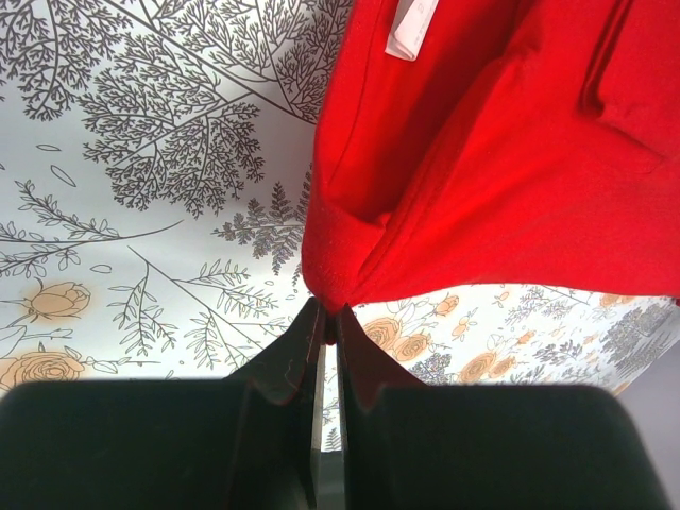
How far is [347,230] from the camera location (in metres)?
0.161

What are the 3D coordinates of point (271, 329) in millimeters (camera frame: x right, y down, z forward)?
(-32, 37, 218)

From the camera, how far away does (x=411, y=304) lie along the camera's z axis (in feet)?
0.855

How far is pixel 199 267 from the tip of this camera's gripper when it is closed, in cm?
6.2

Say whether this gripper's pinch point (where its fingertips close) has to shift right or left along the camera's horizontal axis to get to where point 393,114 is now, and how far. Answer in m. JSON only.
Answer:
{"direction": "right", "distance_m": 0.026}

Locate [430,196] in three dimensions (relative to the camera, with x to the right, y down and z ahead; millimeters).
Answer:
(45, -29, 191)

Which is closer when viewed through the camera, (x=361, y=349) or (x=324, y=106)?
(x=361, y=349)

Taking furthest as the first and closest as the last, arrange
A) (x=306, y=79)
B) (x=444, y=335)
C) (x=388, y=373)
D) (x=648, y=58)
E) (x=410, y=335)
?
(x=444, y=335) > (x=410, y=335) > (x=648, y=58) > (x=306, y=79) > (x=388, y=373)

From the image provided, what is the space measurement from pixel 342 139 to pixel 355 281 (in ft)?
0.187

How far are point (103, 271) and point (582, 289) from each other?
1.124ft

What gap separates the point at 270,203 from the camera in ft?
0.565

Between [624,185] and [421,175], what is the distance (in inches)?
6.83

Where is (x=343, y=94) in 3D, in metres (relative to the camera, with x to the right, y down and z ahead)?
(0.004, -0.060, 0.152)

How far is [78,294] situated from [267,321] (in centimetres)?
8.6

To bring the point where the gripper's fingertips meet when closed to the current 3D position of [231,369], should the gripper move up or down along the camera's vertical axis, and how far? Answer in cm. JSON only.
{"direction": "down", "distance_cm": 4.1}

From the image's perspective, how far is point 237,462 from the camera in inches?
1.20

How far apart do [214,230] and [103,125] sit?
2.16 inches

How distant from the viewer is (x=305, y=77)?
0.148m

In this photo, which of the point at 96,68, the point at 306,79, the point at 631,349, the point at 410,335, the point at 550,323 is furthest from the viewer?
the point at 631,349

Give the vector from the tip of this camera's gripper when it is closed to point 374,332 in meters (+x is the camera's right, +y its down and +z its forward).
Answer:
(0.028, 0.028, 0.111)

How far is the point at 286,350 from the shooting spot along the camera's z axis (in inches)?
3.74

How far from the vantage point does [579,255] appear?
0.299 meters

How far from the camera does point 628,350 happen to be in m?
0.549

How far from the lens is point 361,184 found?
0.579ft

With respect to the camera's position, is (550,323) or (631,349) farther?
(631,349)

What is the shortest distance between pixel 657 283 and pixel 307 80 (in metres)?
0.386

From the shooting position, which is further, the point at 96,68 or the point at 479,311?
the point at 479,311
